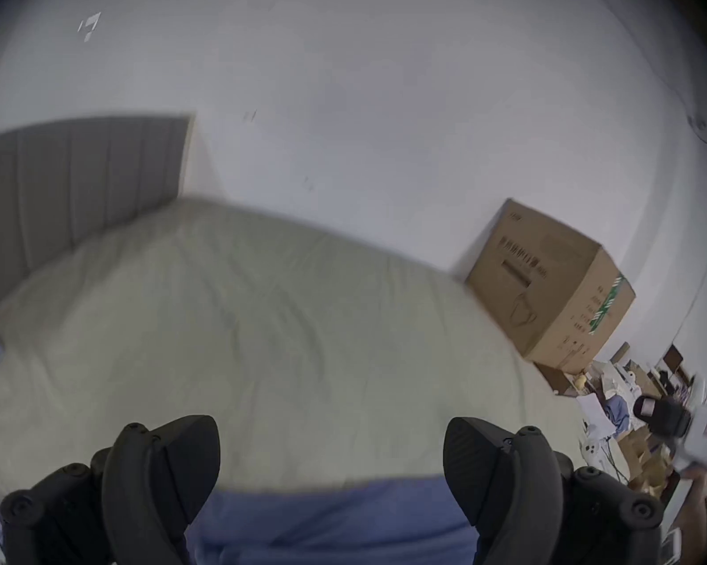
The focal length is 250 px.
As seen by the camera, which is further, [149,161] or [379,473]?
[149,161]

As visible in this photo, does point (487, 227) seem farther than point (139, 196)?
Yes

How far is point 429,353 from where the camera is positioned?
1.906 ft

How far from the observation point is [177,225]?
682 mm

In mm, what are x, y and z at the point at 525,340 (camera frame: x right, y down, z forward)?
(654, 202, 797)

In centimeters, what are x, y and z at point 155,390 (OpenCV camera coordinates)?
(-27.6, 14.7, 25.6)

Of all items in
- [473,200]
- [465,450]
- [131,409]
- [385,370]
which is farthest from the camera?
[473,200]

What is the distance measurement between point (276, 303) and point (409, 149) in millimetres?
880

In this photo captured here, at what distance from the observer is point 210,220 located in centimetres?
79.3

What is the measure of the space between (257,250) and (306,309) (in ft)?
0.95

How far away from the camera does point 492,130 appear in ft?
3.08

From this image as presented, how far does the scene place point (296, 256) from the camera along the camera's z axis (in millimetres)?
767

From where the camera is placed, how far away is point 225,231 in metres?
0.76

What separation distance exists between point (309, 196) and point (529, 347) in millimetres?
1079

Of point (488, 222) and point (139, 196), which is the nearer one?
point (139, 196)

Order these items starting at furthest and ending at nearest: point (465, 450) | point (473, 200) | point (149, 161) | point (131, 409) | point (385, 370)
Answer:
1. point (473, 200)
2. point (149, 161)
3. point (385, 370)
4. point (131, 409)
5. point (465, 450)

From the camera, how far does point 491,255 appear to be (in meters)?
1.16

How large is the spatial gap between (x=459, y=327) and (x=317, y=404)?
575 mm

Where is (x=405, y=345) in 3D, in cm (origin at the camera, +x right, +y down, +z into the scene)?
(12.4, 14.7, 57.1)

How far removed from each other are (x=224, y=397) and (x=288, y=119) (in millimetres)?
1039

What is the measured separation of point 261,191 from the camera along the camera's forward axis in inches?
40.65

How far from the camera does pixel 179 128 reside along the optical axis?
29.08 inches

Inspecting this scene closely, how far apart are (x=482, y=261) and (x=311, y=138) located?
1.00 meters
